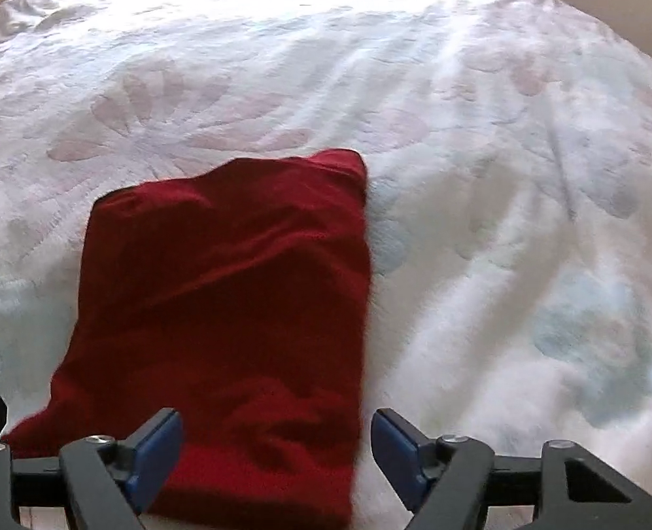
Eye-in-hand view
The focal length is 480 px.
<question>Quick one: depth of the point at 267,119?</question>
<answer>Roughly 532 mm from the viewpoint.</answer>
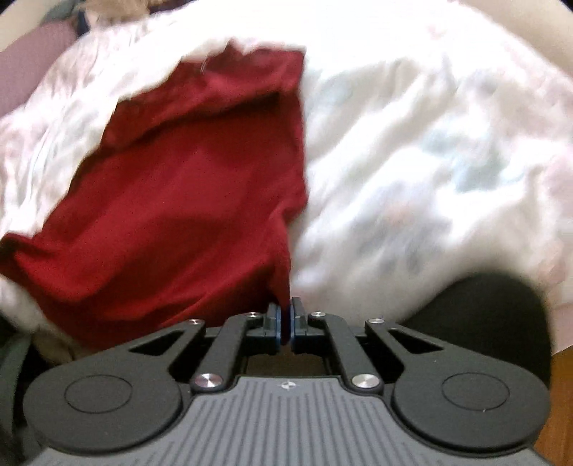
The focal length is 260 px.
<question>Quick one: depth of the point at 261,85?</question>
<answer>Roughly 322 mm from the viewpoint.</answer>
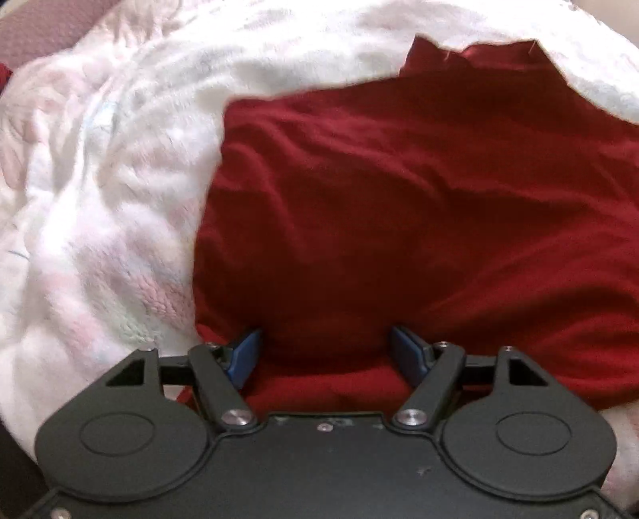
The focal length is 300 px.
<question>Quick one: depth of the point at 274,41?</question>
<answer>Roughly 345 mm from the viewpoint.</answer>
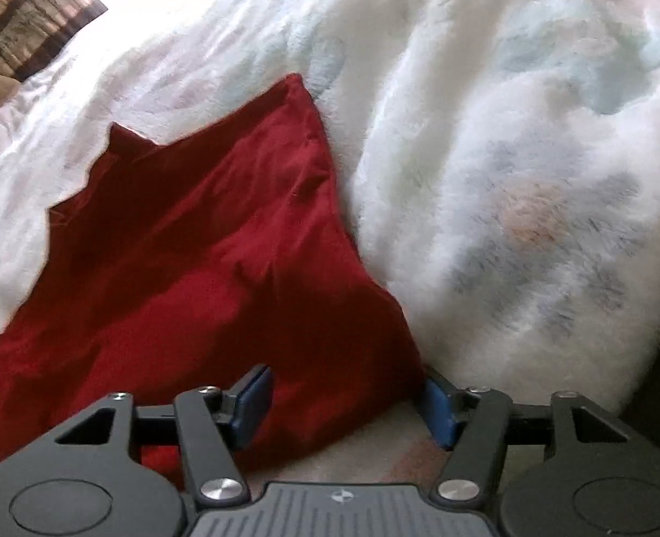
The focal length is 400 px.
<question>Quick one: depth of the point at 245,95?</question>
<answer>Roughly 313 mm from the viewpoint.</answer>
